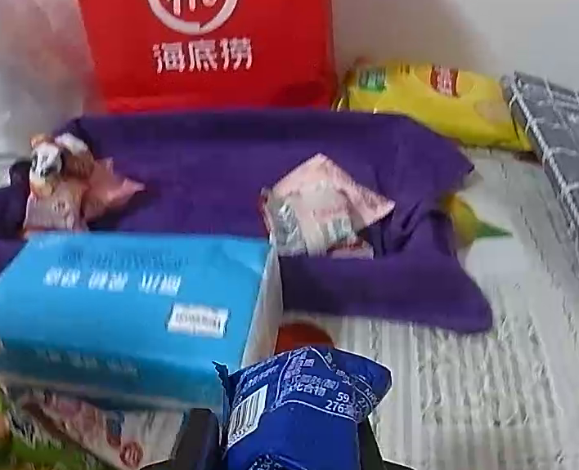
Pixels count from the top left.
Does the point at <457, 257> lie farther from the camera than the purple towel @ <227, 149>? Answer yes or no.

No.

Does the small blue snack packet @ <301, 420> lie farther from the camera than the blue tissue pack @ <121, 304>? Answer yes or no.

No.

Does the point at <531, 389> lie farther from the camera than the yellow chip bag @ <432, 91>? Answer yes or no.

No.

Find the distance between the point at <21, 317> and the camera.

22.6 centimetres.

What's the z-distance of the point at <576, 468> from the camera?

19.9 centimetres.

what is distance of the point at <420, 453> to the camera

21.9 centimetres.

